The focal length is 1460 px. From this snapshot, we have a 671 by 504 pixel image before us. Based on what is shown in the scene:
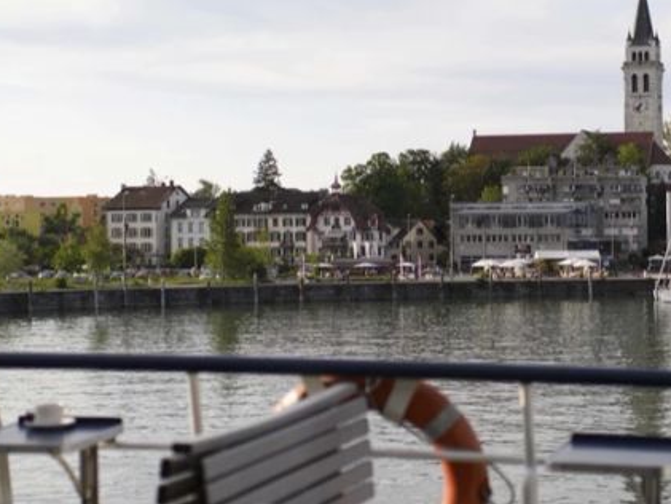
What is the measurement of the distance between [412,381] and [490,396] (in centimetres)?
3401

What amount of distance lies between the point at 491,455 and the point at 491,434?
26097mm

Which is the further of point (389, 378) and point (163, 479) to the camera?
point (389, 378)

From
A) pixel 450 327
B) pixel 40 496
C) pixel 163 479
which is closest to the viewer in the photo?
pixel 163 479

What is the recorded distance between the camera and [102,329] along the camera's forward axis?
75.3m

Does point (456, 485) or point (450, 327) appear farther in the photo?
point (450, 327)

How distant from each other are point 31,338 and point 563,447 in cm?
6688

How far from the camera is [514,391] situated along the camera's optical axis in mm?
39685

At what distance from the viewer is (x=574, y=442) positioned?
367 cm

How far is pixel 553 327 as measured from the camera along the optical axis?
7291 cm

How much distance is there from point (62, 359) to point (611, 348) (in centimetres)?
5608

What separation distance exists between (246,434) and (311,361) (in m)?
1.04

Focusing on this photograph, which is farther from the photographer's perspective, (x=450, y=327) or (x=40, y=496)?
(x=450, y=327)

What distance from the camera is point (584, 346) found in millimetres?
59318

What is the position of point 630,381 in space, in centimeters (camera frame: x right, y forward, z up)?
(74, 364, -33)

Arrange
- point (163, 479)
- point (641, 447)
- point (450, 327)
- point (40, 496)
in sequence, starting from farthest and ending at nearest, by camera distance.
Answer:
point (450, 327) → point (40, 496) → point (641, 447) → point (163, 479)

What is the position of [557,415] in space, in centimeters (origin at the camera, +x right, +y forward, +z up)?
(489, 3200, -361)

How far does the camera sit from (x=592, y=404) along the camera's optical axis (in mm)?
34797

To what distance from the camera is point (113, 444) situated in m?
3.90

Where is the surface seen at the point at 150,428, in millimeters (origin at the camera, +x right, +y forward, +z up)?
(-4162, 33544, -3994)

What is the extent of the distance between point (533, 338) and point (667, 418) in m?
31.6

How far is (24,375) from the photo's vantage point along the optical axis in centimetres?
5344

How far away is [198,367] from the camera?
3.86 m
